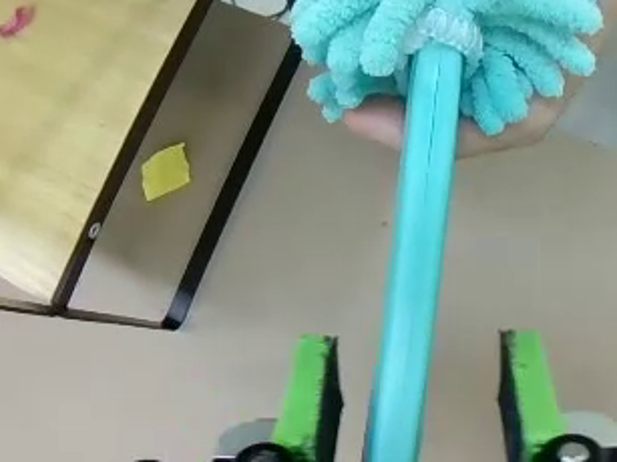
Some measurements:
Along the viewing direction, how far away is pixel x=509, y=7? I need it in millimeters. 131mm
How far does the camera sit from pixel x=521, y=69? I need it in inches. 5.7in
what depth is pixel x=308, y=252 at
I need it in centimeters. 43.8cm
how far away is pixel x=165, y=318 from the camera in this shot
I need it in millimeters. 454mm
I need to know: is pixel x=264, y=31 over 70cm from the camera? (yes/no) no
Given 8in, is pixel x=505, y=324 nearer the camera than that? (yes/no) no
